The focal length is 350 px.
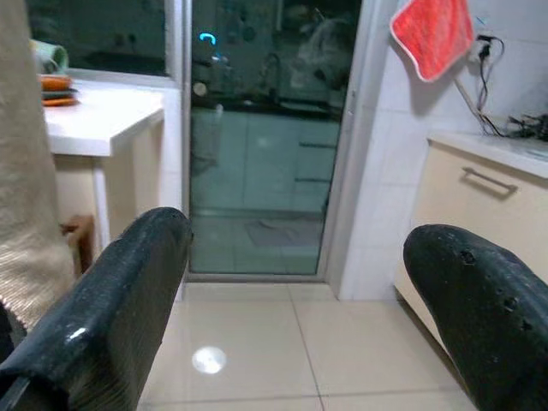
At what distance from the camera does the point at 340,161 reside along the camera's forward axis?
4.387 ft

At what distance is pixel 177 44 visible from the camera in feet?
3.454

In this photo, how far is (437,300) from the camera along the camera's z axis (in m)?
0.085

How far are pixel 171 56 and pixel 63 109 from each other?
396 mm

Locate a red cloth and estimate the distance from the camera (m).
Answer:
(432, 35), 1.019 m

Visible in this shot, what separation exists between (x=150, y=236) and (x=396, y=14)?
1.172 m

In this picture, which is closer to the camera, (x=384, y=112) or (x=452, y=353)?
(x=452, y=353)

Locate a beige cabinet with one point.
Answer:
[480,215]

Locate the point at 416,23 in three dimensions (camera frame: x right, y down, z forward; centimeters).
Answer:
(41.6, -52.6, 102.3)

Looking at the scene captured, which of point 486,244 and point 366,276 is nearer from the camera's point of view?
point 486,244

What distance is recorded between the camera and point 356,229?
1.301 meters

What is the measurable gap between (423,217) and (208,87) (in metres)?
0.883

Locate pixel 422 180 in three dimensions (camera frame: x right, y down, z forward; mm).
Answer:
(532, -78, 1256)

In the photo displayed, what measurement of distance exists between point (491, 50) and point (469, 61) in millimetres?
66

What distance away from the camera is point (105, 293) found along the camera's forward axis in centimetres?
6.0

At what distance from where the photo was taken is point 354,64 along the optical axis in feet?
3.984

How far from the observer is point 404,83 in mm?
1124

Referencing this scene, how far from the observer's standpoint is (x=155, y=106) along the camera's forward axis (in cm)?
100.2

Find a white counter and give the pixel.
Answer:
(93, 116)
